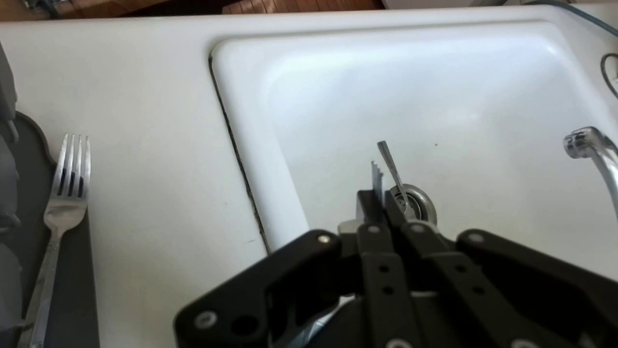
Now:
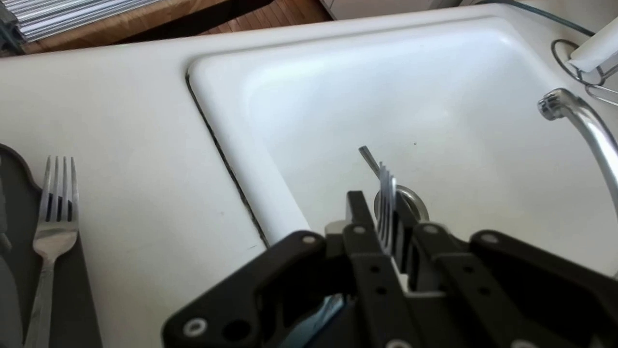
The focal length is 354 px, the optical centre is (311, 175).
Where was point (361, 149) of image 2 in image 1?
[380, 143]
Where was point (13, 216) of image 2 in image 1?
[28, 186]
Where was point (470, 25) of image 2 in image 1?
[515, 29]
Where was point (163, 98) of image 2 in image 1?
[183, 79]
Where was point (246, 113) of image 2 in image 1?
[264, 104]
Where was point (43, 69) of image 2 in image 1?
[70, 37]
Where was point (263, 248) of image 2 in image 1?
[262, 243]
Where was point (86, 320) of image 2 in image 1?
[85, 294]
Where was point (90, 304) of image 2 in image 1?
[90, 279]
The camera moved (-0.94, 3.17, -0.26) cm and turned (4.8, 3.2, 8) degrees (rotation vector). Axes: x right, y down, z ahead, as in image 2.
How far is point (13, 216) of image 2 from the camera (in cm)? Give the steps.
Same point in image 1: (28, 186)
Lens distortion: small
Corrected for the turn = (28, 186) rotated by (-4.8, -3.2, -8) degrees = (-3, 260)
Shift in y = 260 − 216 = 44 px
Pixels from centre = 260 − 175 = 85 px
Depth = (focal length × move down − pixels from centre × move ahead) / shift = (354 × 3.17 − 85 × (-0.26)) / 44 = (1122.18 − (-22.1)) / 44 = 1144.28 / 44 = 26.0 cm
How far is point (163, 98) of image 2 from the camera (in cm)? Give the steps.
Same point in image 1: (183, 79)
Lens distortion: small
Corrected for the turn = (183, 79) rotated by (-4.8, -3.2, -8) degrees = (152, 128)
Shift in y = 128 − 98 = 30 px
Pixels from centre = 128 − 175 = -47 px
Depth = (focal length × move down − pixels from centre × move ahead) / shift = (354 × 3.17 − (-47) × (-0.26)) / 30 = (1122.18 − 12.22) / 30 = 1109.96 / 30 = 37.0 cm
